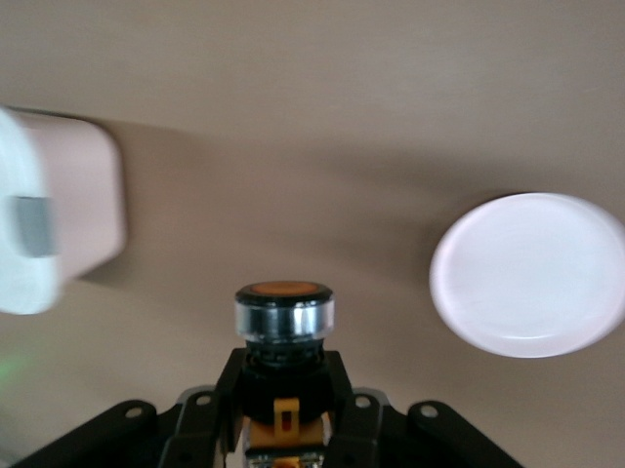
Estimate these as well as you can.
Which is nearer to the camera, would you say: the pink plate seen at [527, 278] or the surface at [232, 239]?
A) the pink plate seen at [527, 278]
B) the surface at [232, 239]
A
